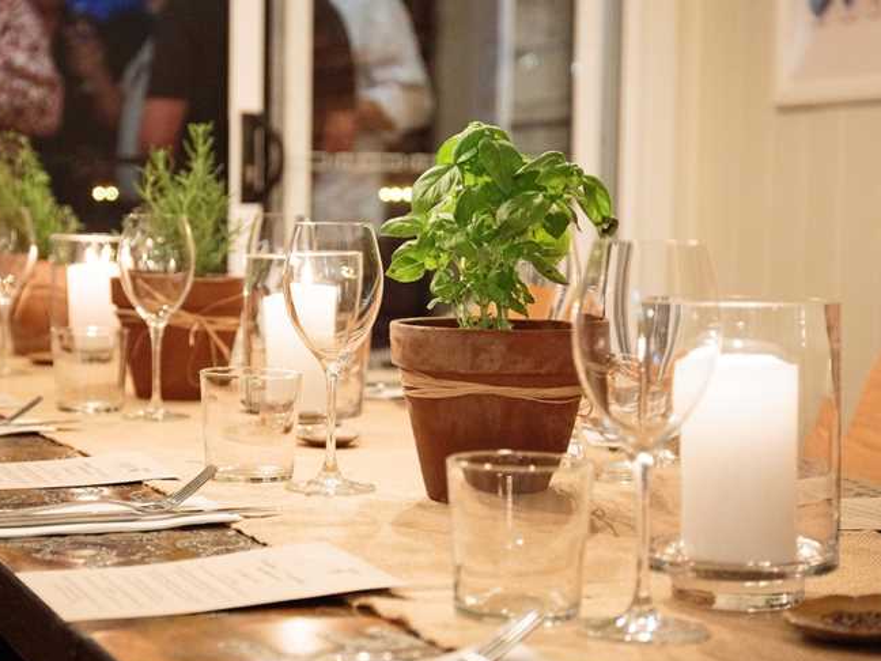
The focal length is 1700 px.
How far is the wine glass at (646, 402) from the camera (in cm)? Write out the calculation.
Endpoints: (646, 242), (646, 642)
Real span ≈ 24.1 cm
Apparent span = 642 - 242 = 400 px
Distance from the camera = focal length × real span / apparent span = 1700 × 24.1 / 400 = 102.4 cm
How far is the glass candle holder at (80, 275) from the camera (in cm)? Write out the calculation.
Endpoints: (84, 233), (84, 329)
Real span ≈ 13.7 cm
Apparent span = 329 - 233 = 96 px
Distance from the camera = focal length × real span / apparent span = 1700 × 13.7 / 96 = 242.6 cm
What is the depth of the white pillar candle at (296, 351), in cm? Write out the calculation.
Endpoints: (312, 284), (305, 417)
Real span ≈ 15.4 cm
Apparent span = √((312 - 305)² + (417 - 284)²) = 133 px
Distance from the camera = focal length × real span / apparent span = 1700 × 15.4 / 133 = 196.8 cm
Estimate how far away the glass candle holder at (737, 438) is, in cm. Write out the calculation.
Endpoints: (747, 298), (747, 611)
Real span ≈ 19.6 cm
Apparent span = 611 - 298 = 313 px
Distance from the camera = focal length × real span / apparent span = 1700 × 19.6 / 313 = 106.5 cm
